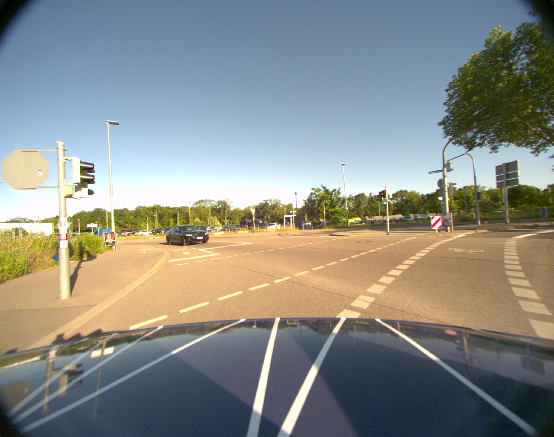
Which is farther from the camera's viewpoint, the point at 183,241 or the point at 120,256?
the point at 183,241

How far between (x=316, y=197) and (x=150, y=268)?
25287 mm

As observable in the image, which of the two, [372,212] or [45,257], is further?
[372,212]

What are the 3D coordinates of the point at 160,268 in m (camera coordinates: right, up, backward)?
(-4.55, -1.87, -7.51)

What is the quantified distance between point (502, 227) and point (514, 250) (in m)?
9.33

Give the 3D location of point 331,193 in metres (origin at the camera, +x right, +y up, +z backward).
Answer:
(8.30, 4.21, -30.07)

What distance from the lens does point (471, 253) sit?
7.04m

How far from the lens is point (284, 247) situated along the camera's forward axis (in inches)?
441

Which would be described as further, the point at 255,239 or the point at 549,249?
the point at 255,239

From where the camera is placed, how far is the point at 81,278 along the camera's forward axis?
19.9ft

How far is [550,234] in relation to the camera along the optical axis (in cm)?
1015

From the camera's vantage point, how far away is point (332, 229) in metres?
25.1

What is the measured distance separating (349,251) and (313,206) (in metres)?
24.4

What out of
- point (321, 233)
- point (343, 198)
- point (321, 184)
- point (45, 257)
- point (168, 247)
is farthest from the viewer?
point (321, 184)

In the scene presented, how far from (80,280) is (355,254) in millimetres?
9489

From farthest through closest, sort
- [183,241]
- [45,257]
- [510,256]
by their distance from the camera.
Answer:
1. [183,241]
2. [45,257]
3. [510,256]

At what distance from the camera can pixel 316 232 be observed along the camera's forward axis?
2322cm

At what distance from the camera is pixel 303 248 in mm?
10371

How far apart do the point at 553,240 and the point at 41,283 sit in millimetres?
19189

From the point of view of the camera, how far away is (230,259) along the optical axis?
28.1 ft

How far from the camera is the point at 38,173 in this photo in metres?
4.19

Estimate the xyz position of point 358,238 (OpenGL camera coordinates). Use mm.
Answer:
(5636, -1230, -13688)

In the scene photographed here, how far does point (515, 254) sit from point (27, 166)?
1377 cm
